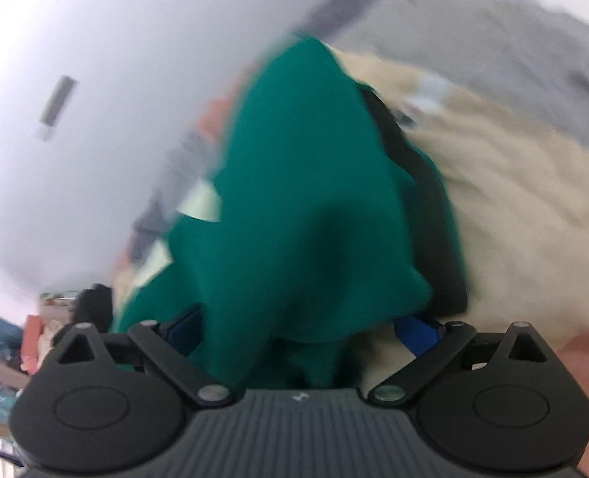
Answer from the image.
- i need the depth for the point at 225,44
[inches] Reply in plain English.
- From the viewpoint of this photo, the point at 225,44 is 54.6 in away.
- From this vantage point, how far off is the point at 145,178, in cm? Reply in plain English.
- The camera is separated from the point at 145,178 by 159.4 cm.
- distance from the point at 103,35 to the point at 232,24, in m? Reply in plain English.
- A string stretched from the point at 103,35 to the point at 232,24 would measure 0.741 m.
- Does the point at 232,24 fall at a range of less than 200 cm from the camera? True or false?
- true
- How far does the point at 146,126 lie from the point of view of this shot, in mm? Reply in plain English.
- The distance between the lens and the point at 146,126 is 1450 mm.
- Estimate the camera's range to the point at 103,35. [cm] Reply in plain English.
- The camera is separated from the point at 103,35 by 107.0 cm.
